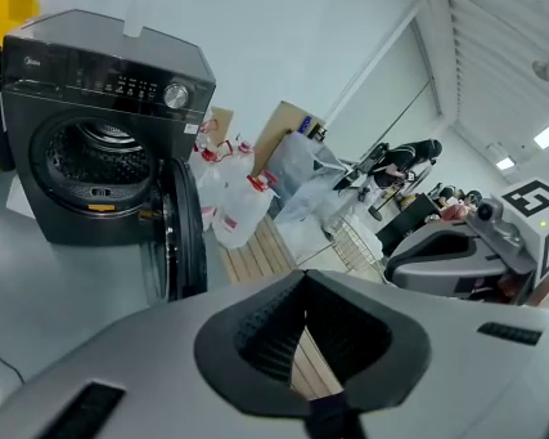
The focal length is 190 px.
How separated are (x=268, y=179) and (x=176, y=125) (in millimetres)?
640

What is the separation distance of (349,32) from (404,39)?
3.489ft

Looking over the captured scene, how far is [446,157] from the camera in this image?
12.851ft

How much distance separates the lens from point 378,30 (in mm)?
1018

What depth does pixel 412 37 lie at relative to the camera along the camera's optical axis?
4.183 ft

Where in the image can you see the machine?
[106, 149]

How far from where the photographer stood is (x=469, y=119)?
270.3 centimetres

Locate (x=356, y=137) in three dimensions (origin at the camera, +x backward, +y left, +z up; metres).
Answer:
(-2.547, -1.224, 1.214)

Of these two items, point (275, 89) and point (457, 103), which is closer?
point (275, 89)

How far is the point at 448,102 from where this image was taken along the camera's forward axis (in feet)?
8.699

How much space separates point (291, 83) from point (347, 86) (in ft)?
2.129

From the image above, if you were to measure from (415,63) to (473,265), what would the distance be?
3122mm

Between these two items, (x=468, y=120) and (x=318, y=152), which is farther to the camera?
(x=468, y=120)

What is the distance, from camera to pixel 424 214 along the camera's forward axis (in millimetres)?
2166

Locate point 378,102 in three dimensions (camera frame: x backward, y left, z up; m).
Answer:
(-2.069, -1.396, 1.558)

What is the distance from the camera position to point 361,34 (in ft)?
3.371

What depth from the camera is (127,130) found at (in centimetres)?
43.5

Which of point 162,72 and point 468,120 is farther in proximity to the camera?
point 468,120

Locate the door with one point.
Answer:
(183,237)
